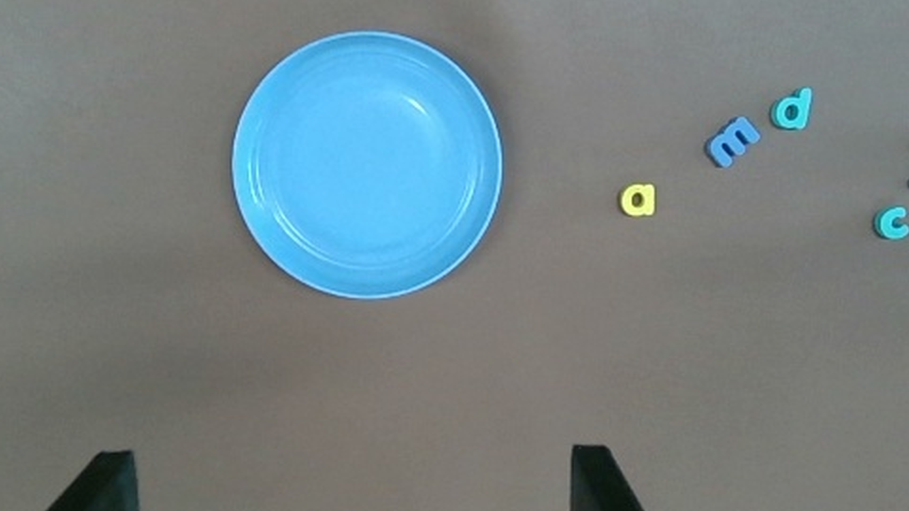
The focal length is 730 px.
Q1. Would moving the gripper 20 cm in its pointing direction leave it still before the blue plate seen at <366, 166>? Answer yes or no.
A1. yes

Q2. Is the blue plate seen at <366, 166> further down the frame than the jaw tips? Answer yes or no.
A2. no

